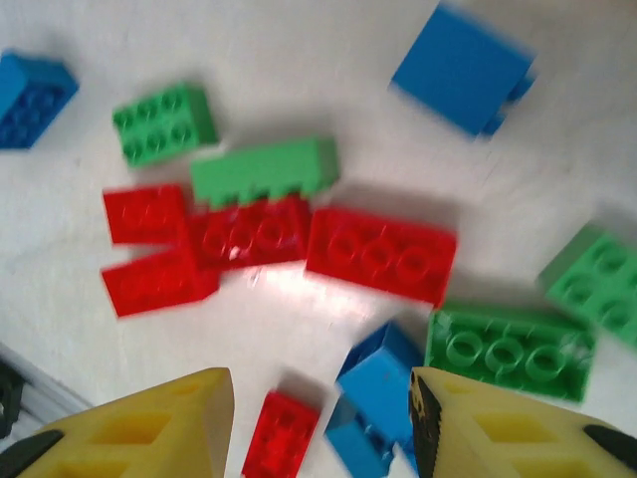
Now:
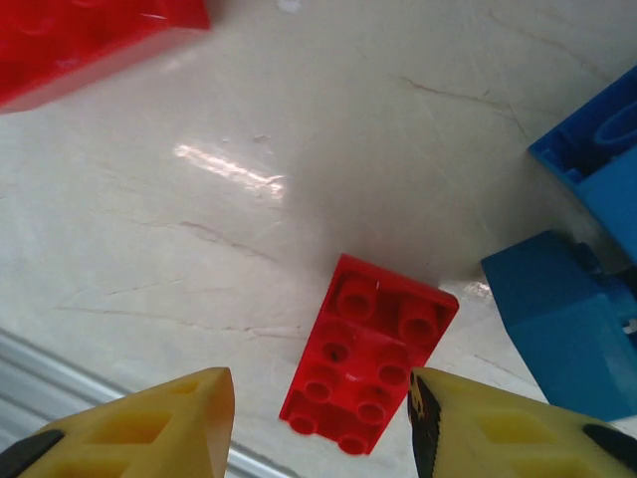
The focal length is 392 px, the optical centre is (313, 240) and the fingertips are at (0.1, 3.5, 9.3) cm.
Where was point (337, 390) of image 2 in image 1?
[267, 459]
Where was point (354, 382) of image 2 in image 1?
[275, 455]
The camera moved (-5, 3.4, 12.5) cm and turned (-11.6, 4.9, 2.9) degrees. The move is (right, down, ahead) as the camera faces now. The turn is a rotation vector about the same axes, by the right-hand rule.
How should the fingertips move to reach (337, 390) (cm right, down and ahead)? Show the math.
Match in image 1: (267, 459)
Lens distortion: small
With the camera's turn undone = (267, 459) rotated by (11.6, -4.9, -2.9) degrees = (246, 369)
Disparity in x = 246 - 337 = -91 px
Pixels from centre = 246 - 313 = -67 px
Depth = (focal length * move right - pixels from centre * move ahead) / disparity = (392 * (-5) - (-67) * 12.5) / (-91) = (-1960 - (-837.5)) / (-91) = -1122.5 / (-91) = 12.3 cm
Right of the camera = (x - centre x) * depth / focal length = (337 - 313) * 12.3 / 392 = 0.8 cm
Down from the camera = (y - centre y) * depth / focal length = (390 - 240) * 12.3 / 392 = 4.7 cm
From the fingertips = (right, down, depth) - fingertips = (0.8, 4.7, 12.3) - (0.1, 3.5, 9.3) = (0.7, 1.2, 3.0) cm
Would the fingertips close on that exact spot? no
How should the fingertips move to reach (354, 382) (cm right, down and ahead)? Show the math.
Match in image 1: (275, 455)
Lens distortion: small
With the camera's turn undone = (275, 455) rotated by (11.6, -4.9, -2.9) degrees = (254, 365)
Disparity in x = 254 - 354 = -100 px
Pixels from centre = 254 - 313 = -59 px
Depth = (focal length * move right - pixels from centre * move ahead) / disparity = (392 * (-5) - (-59) * 12.5) / (-100) = (-1960 - (-737.5)) / (-100) = -1222.5 / (-100) = 12.2 cm
Right of the camera = (x - centre x) * depth / focal length = (354 - 313) * 12.2 / 392 = 1.3 cm
Down from the camera = (y - centre y) * depth / focal length = (382 - 240) * 12.2 / 392 = 4.4 cm
From the fingertips = (right, down, depth) - fingertips = (1.3, 4.4, 12.2) - (0.1, 3.5, 9.3) = (1.2, 0.9, 2.9) cm
Would the fingertips close on that exact spot? no
